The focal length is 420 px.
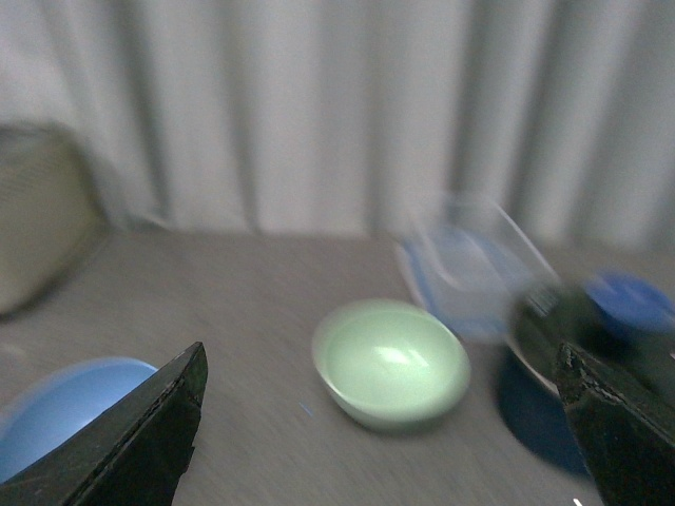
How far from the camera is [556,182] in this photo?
2.050 feet

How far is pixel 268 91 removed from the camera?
560mm

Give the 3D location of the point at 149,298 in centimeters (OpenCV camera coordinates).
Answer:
(-24.2, 5.2, 53.7)

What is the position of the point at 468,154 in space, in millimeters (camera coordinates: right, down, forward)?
(196, -156, 627)

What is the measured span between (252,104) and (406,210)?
0.28 m

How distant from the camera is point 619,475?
0.08 m

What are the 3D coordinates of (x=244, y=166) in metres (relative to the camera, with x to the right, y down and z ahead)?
(-0.141, -0.139, 0.631)

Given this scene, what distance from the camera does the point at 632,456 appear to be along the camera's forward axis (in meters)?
0.08

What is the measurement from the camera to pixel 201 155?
2.007 feet

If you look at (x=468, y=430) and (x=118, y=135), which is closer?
(x=468, y=430)

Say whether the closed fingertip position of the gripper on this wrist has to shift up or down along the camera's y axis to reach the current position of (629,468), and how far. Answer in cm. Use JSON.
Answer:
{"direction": "down", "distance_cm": 1.7}

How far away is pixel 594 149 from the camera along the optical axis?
0.58m

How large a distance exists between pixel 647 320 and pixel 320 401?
0.28 m

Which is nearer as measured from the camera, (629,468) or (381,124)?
(629,468)

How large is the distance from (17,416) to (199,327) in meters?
0.19

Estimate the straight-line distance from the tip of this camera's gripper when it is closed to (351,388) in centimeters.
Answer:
32.0

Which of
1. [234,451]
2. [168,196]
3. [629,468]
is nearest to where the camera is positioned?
[629,468]

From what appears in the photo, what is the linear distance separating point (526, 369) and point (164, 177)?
0.57 meters

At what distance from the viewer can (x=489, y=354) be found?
0.46 meters

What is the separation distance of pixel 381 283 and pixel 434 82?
0.27 metres

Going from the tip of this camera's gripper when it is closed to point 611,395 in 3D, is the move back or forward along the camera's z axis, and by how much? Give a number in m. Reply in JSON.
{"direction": "back", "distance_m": 0.019}

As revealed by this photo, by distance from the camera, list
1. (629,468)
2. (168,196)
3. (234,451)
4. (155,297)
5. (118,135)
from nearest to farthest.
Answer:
1. (629,468)
2. (234,451)
3. (155,297)
4. (118,135)
5. (168,196)

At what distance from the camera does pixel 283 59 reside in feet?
1.75

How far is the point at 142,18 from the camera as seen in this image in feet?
1.74

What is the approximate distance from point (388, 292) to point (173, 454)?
0.47m

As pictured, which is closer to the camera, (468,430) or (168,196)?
(468,430)

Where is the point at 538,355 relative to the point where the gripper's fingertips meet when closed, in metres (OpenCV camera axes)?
(0.154, 0.056, 0.237)
